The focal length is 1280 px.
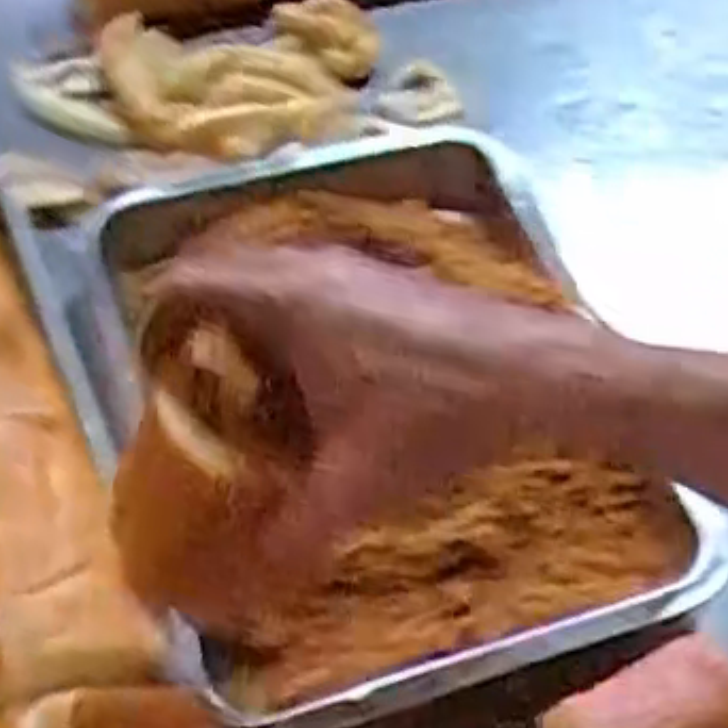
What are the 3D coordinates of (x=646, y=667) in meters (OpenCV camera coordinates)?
(0.116, 0.124, 0.518)

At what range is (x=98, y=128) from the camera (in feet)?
2.73

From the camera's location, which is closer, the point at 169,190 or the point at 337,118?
the point at 169,190

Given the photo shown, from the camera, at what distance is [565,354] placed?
1.284ft

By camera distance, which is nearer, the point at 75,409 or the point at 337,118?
the point at 75,409

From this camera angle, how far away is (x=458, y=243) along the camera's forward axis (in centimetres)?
73.0

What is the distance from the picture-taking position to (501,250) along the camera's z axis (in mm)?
720

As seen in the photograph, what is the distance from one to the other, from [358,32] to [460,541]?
434 millimetres

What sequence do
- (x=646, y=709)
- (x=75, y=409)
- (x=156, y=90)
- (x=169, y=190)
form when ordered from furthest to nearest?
(x=156, y=90) → (x=169, y=190) → (x=75, y=409) → (x=646, y=709)

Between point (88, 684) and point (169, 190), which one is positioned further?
point (169, 190)

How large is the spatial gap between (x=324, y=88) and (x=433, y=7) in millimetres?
148

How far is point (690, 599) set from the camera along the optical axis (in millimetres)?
558

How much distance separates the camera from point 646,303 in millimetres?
990

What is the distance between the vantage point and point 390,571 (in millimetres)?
590

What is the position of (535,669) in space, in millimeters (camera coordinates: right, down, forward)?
(73, 130, 541)

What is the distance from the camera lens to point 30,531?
555 mm

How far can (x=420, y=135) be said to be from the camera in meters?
0.78

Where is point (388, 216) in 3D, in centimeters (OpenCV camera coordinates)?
(1.4, -8.5, 74.1)

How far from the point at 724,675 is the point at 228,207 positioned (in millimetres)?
381

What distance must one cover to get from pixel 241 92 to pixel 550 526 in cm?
38.7

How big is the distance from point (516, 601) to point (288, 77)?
16.49 inches

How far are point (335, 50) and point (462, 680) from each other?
494 mm

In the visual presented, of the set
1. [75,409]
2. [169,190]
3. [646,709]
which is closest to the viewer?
[646,709]
